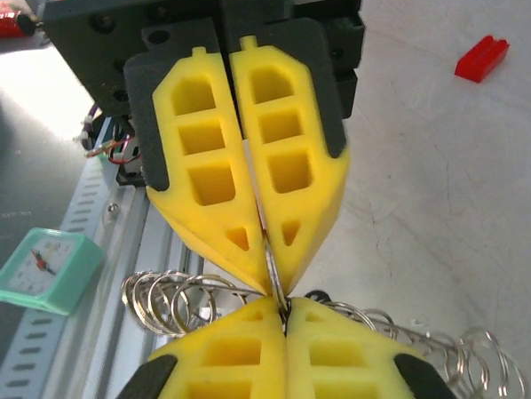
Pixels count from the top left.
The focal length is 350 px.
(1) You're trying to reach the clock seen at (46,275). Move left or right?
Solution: Left
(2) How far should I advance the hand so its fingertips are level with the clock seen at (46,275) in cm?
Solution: Approx. 15.0 cm
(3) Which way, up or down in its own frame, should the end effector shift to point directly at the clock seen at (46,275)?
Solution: Down
